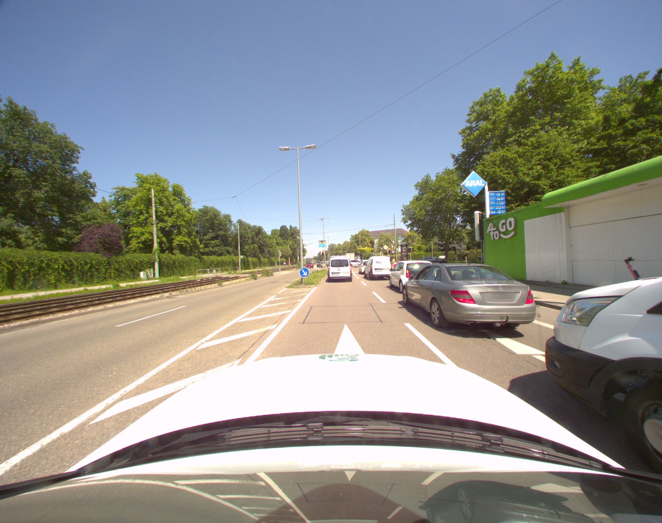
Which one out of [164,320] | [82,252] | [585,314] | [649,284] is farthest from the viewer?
[82,252]

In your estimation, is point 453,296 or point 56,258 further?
point 56,258

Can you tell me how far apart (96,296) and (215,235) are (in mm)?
42653

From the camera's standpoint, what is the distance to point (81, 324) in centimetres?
723

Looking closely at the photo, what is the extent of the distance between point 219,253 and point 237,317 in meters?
52.9

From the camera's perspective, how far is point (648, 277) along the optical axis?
178 cm

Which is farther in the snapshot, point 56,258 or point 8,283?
point 56,258

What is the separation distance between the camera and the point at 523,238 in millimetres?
12980

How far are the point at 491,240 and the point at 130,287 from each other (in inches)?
1046

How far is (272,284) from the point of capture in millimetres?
18180

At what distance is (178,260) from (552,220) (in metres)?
38.3

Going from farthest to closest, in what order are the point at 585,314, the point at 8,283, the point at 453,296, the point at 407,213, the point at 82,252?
the point at 407,213 > the point at 82,252 > the point at 8,283 > the point at 453,296 > the point at 585,314

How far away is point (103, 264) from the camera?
22635 millimetres

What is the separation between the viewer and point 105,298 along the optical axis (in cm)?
1299

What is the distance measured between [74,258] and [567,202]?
105 feet

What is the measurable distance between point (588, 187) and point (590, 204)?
5.07 ft

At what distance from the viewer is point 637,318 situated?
180 cm

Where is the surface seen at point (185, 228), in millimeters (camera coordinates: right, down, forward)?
(-22047, -4592, 36430)

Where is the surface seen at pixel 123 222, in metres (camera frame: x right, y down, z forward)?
(-32.03, -5.57, 37.40)

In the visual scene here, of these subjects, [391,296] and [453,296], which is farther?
[391,296]

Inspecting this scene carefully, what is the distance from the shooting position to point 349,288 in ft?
44.4

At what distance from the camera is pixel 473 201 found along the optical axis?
26136mm

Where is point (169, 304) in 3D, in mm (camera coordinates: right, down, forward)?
(-6930, 1838, 10341)
